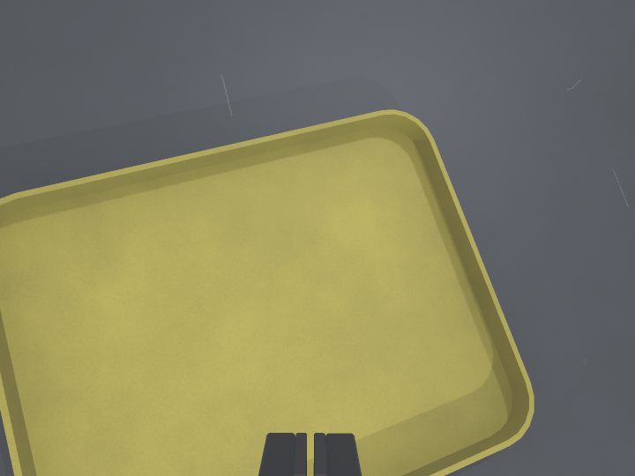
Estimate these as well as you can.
Operator: Which vertical adjustment, up or down in the camera picture, aims the jaws straight at the spot at pixel 564,160?
A) up B) down
Robot: A
Operator: If the hand keeps moving straight where it points, how far until the fingertips are level with the tray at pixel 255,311?
A) 3.0 inches B) 1.2 inches C) 4.8 inches D) 1.9 inches
Robot: C
Operator: Determine the vertical component, in the gripper camera image, of the tray's offset from the gripper's pointing line.
Robot: 0.2 inches up
